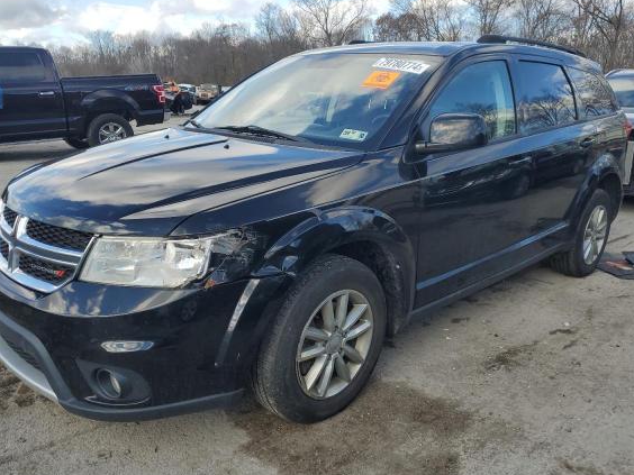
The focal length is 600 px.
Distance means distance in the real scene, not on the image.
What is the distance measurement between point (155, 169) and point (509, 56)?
8.17 ft

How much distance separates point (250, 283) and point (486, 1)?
40.6m

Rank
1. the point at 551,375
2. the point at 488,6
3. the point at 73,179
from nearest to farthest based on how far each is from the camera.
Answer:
the point at 73,179
the point at 551,375
the point at 488,6

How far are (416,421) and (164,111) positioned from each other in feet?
36.3

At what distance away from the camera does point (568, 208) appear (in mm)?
4528

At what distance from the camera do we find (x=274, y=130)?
3.39 metres

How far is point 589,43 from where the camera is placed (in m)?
32.2

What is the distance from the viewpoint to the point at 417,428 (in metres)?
2.84

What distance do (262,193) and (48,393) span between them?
3.86 ft

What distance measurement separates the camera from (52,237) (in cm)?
244

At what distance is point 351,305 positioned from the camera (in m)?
2.89

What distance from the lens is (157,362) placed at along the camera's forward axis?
2272 millimetres

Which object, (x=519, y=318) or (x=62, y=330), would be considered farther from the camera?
(x=519, y=318)

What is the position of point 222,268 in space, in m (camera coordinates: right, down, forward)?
(-0.37, 0.12, 2.31)

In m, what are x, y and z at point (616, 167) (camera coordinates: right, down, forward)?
(2.56, -0.60, 5.07)

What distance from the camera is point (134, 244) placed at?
7.46 ft

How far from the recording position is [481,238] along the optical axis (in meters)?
3.62

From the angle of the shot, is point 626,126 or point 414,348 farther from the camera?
point 626,126

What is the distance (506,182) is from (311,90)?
52.2 inches

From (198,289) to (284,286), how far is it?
380 mm

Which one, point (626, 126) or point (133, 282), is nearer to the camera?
point (133, 282)

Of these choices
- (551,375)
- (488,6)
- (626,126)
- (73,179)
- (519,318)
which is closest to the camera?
(73,179)

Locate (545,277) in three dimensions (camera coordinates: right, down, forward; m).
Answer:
(1.93, 0.34, 5.02)
